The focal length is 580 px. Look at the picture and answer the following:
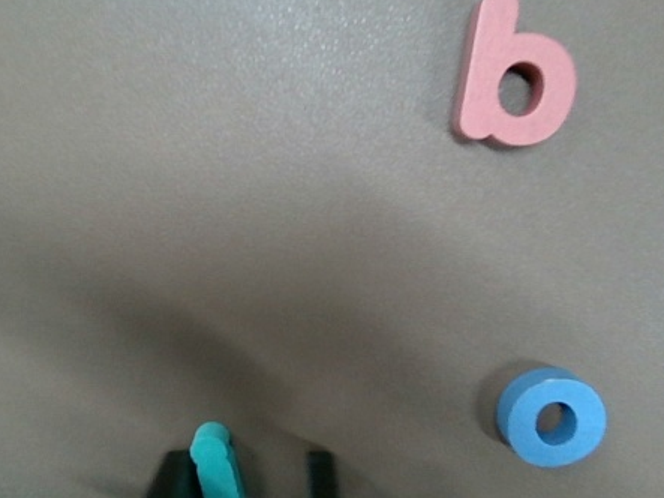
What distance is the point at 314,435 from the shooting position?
0.154 meters

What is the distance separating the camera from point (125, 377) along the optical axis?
0.482 ft

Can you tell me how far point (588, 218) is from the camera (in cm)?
15.0

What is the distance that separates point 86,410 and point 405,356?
85 millimetres

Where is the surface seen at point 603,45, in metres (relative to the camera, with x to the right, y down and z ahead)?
(0.064, -0.048, 0.143)

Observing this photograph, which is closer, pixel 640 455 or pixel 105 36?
pixel 105 36

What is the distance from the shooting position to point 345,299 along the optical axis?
0.148 meters

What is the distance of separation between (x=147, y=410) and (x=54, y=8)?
102 mm

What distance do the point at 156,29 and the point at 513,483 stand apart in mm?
149

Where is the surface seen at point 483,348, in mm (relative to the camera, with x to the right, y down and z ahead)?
(39, 26, 153)

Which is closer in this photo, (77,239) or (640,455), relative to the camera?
(77,239)

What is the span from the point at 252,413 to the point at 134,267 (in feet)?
0.161

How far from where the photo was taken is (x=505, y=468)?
0.523 feet

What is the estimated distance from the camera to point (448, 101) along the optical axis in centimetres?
14.2

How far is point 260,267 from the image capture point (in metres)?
0.145

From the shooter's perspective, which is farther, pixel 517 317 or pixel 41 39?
pixel 517 317

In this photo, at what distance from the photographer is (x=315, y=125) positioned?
0.141 meters

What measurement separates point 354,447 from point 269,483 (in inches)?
1.00

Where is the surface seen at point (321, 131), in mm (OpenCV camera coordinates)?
(-3, -28, 141)

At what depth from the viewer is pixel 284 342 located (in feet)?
0.489

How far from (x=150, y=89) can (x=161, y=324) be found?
5.8 cm
